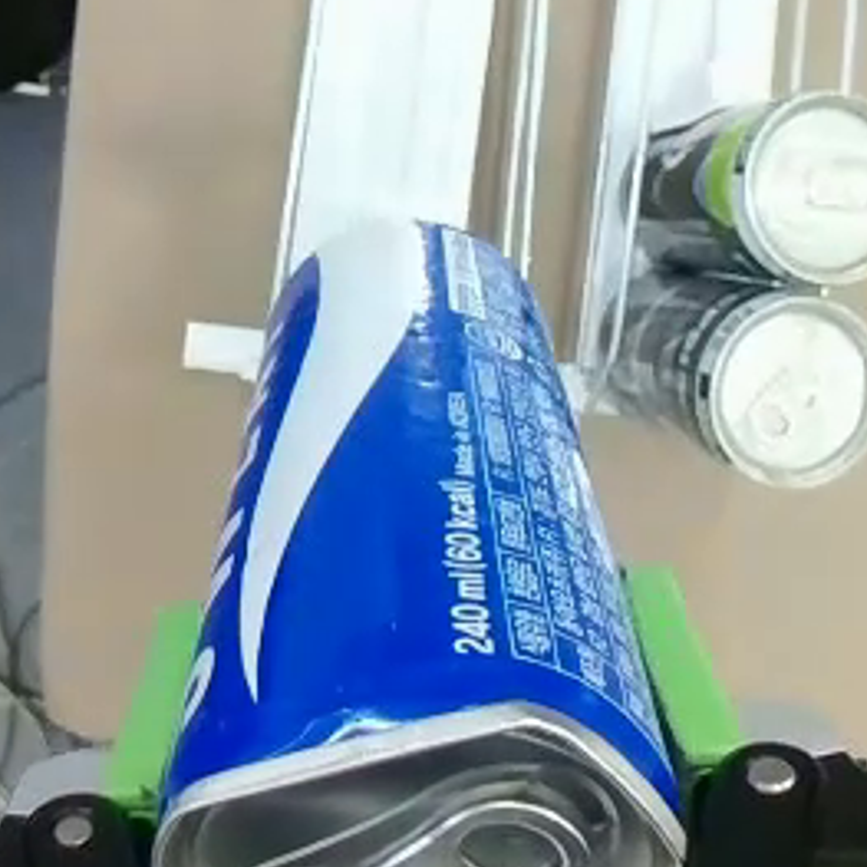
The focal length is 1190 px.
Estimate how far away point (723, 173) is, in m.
0.328
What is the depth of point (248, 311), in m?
0.457
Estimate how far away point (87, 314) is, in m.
0.453
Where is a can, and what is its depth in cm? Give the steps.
Pixel: (799, 189)
Edge pixels: (779, 100), (779, 275)
Span in pixels = 275 − 100 = 175 px
Real span ≈ 4.9 cm
Depth = focal length × real span ÷ span in pixels = 1190 × 4.9 ÷ 175 = 33.3 cm
